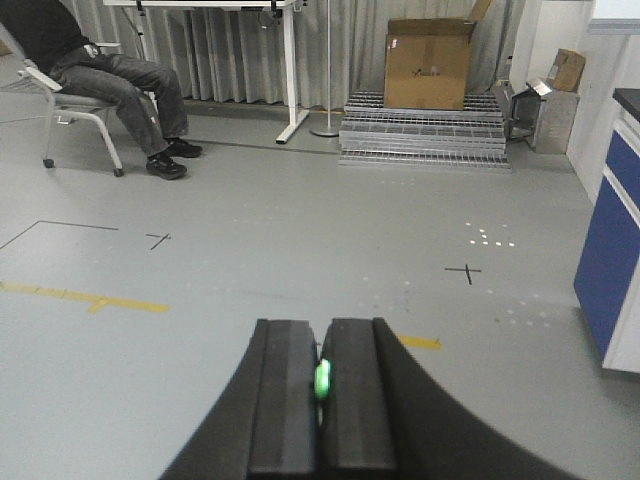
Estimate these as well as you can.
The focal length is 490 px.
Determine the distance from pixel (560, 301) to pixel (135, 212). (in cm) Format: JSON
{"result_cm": 184.2}
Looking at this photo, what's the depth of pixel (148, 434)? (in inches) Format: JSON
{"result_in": 50.5}
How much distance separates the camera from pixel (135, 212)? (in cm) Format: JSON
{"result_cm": 233.9}
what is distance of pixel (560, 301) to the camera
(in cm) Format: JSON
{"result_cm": 172.9}
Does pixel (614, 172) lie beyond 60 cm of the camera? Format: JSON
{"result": true}
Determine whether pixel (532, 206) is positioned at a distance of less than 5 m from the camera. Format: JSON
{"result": true}
